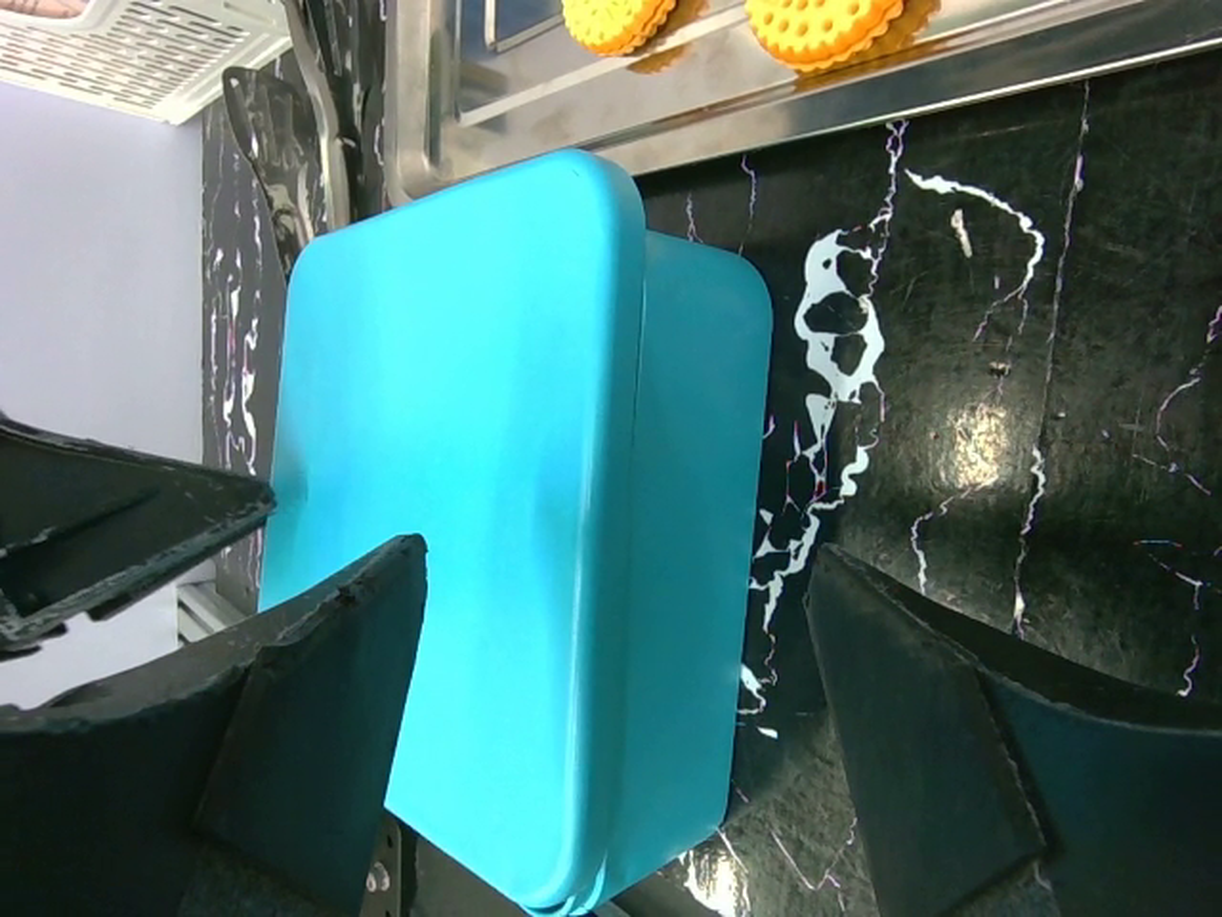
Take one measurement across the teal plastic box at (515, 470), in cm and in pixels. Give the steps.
Actual size ~ 17.9 cm
Edge pixels: (478, 874), (545, 157)
Apparent size = sqrt((545 - 478)**2 + (874 - 157)**2) = 720 px
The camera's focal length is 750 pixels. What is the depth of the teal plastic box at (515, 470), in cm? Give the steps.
Depth = focal length * actual size / apparent size = 750 * 17.9 / 720 = 18.6 cm
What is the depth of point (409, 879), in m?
0.358
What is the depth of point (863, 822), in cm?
11.6
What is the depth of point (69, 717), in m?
0.065
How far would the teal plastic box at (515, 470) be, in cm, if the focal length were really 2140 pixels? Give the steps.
Depth = focal length * actual size / apparent size = 2140 * 17.9 / 720 = 53.2 cm
